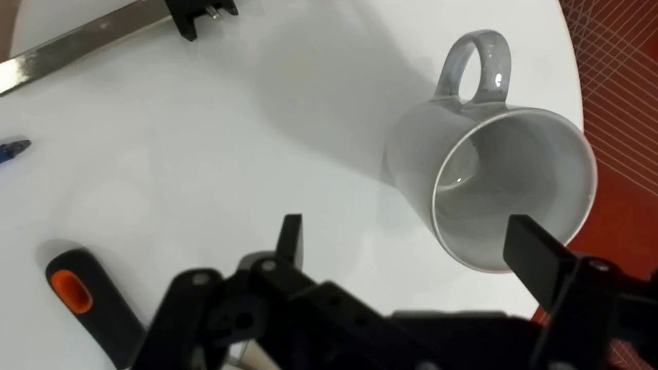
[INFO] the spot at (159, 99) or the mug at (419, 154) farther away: spot at (159, 99)
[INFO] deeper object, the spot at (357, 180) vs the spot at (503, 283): spot at (503, 283)
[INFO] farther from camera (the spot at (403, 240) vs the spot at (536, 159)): spot at (403, 240)
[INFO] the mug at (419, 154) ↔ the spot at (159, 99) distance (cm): 19.3
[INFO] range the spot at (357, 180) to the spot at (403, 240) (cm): 7.3
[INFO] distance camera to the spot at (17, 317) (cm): 31.8
